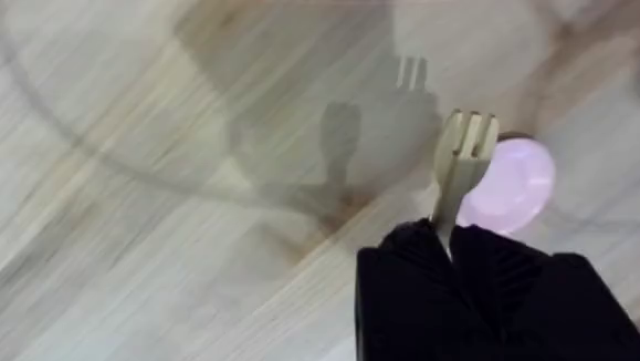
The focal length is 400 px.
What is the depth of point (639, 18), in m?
0.26
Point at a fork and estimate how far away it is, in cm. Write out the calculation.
Position in the image: (459, 166)
Edge pixels: (433, 160), (482, 176)
Apparent size = √((482 - 433)² + (176 - 160)²) = 52 px
Real size ≈ 2.4 cm
Distance = focal length × real size / apparent size = 400 × 2.4 / 52 = 18.5 cm
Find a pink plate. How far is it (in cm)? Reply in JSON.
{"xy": [511, 187], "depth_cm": 30.3}
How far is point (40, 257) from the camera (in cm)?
25.8
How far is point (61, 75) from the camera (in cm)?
21.3
